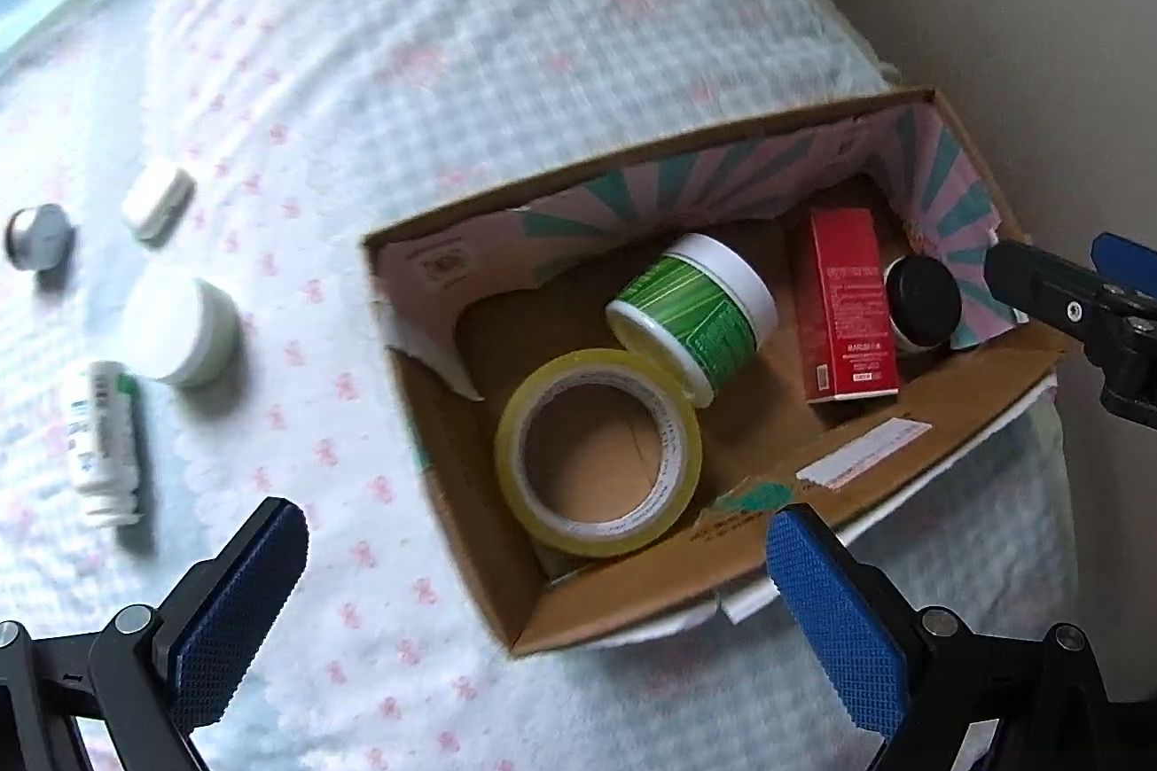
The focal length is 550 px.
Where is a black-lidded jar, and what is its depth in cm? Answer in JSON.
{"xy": [926, 300], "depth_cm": 24.5}
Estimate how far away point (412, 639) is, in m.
0.264
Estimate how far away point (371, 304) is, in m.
0.201
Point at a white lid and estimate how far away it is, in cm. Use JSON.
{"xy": [733, 277], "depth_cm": 23.1}
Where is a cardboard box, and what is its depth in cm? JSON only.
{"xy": [629, 597], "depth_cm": 18.7}
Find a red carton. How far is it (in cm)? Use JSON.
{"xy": [850, 305], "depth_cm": 25.2}
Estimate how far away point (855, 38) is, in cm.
34.6
